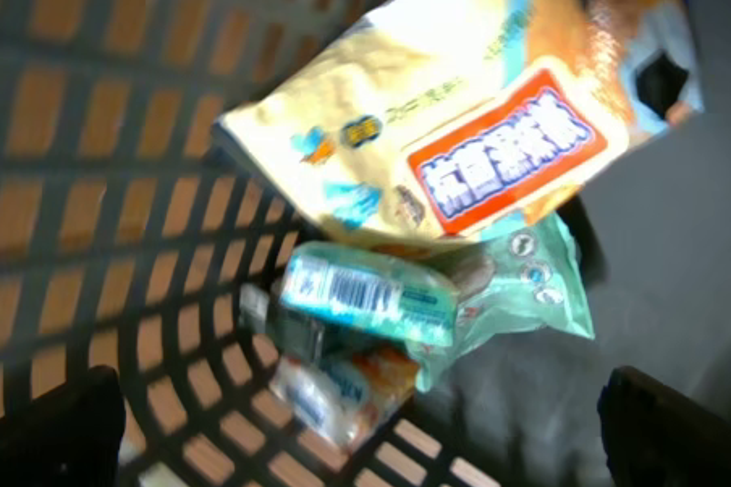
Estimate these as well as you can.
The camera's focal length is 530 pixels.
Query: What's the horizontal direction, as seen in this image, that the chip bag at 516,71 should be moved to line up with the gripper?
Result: left
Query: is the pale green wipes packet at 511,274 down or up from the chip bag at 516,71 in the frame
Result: down
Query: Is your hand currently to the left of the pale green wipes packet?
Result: yes
